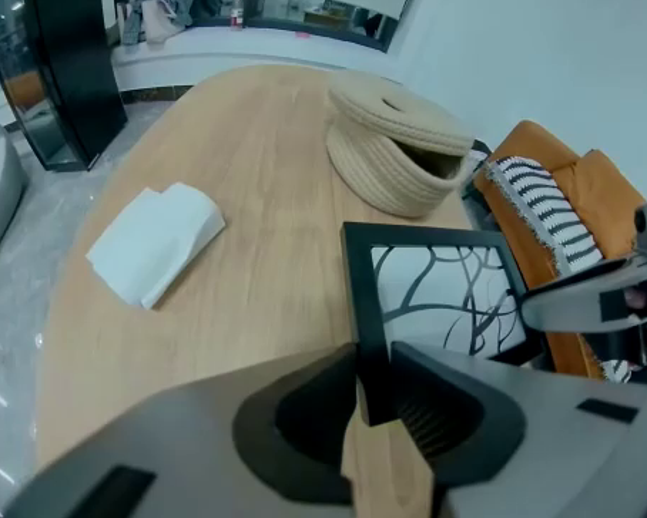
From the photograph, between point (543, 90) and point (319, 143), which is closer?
point (319, 143)

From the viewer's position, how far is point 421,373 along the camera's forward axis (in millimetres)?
80

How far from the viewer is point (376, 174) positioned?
0.696 feet

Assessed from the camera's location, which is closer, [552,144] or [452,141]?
[452,141]

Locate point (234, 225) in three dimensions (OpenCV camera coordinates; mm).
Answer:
(-90, -32, 213)

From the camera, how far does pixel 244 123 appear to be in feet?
0.958

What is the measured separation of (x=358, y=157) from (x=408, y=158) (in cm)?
7.5

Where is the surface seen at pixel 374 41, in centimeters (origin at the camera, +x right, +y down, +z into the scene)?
(25.4, -138.4, 95.4)

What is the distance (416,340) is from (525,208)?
833mm

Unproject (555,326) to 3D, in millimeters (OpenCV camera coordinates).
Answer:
(140, 48, 85)

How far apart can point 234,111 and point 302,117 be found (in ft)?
0.376

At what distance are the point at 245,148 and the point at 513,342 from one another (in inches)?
13.86

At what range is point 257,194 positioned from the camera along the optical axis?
0.234 meters

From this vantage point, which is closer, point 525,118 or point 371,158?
point 371,158

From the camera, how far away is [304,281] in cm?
19.8

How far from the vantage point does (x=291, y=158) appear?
0.268 m

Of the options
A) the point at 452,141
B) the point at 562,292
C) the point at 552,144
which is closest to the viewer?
the point at 562,292

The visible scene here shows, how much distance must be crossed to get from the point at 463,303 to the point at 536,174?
983mm

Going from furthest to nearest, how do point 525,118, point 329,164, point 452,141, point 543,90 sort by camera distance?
point 525,118 > point 543,90 > point 329,164 > point 452,141

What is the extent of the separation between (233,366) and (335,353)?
0.103 meters

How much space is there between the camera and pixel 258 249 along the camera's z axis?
205mm

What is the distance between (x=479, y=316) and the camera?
12.6 cm

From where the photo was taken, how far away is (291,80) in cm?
38.9
